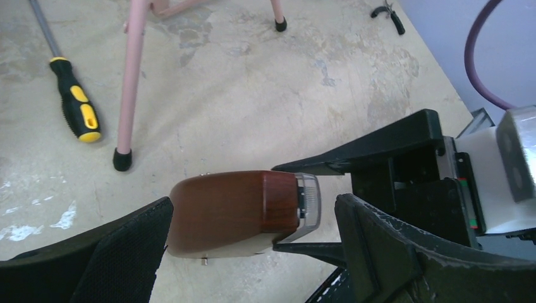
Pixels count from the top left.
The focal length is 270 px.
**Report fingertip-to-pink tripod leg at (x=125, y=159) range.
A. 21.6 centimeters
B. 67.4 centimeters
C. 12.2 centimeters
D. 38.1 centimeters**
A

